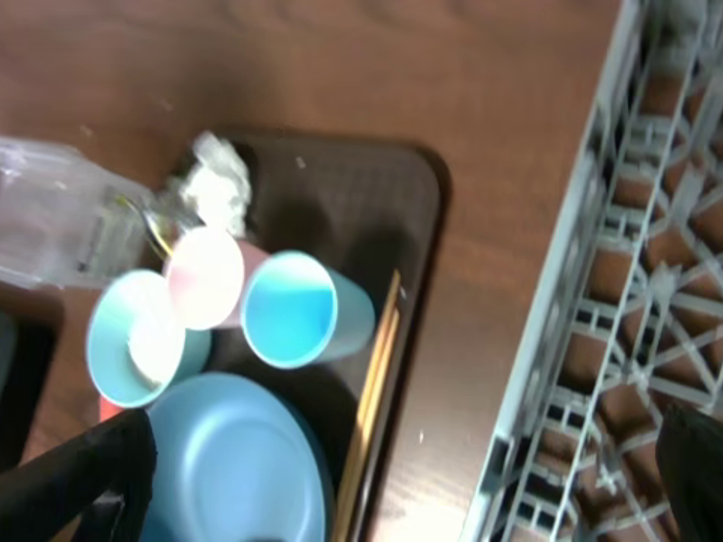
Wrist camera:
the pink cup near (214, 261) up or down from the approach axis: down
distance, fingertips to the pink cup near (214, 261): 31.9 cm
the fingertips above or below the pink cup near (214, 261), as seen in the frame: below
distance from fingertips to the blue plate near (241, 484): 38.0 cm
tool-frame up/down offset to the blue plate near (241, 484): down: 26.8 cm
